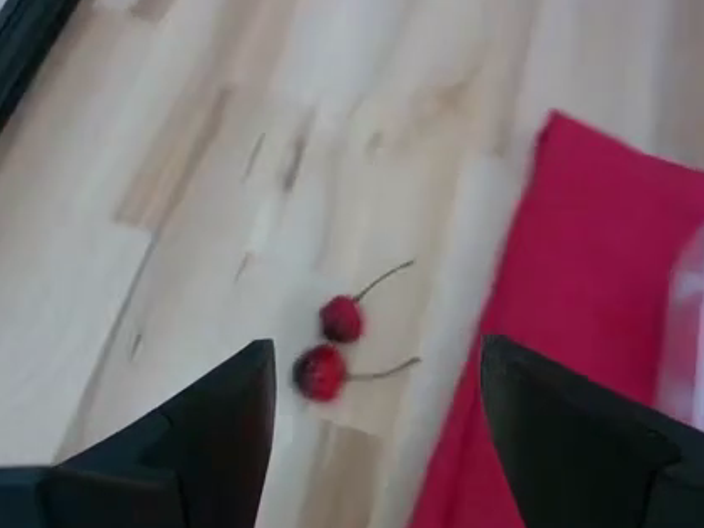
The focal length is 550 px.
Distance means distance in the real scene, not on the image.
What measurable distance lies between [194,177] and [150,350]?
8.8 centimetres

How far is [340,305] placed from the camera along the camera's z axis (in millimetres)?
233

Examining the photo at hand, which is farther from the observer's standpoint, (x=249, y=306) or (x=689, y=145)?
(x=689, y=145)

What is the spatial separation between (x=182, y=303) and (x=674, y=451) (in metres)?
0.215

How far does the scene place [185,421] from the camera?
0.069 m

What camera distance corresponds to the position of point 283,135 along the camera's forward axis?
280 millimetres

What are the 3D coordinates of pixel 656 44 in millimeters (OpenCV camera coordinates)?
(174, -126, 319)

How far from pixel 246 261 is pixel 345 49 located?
0.135 metres

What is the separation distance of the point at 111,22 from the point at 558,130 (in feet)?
0.813

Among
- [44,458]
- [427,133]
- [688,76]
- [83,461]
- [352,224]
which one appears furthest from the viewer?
[688,76]

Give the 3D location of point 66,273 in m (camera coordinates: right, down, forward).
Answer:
(-0.133, 0.004, 0.245)

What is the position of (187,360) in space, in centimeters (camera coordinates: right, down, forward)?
(-7.3, 4.3, 23.6)

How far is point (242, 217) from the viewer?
0.262 meters

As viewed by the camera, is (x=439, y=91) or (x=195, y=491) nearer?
(x=195, y=491)

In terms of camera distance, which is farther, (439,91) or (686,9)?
(686,9)

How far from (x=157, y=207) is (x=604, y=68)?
0.836ft

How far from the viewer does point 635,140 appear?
295 millimetres

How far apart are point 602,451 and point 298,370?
169mm

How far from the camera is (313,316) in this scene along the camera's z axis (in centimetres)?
24.8

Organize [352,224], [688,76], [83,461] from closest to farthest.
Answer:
1. [83,461]
2. [352,224]
3. [688,76]

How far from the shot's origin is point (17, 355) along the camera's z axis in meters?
0.230

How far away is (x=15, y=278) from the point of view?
0.242m

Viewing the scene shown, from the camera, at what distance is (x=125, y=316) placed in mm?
240
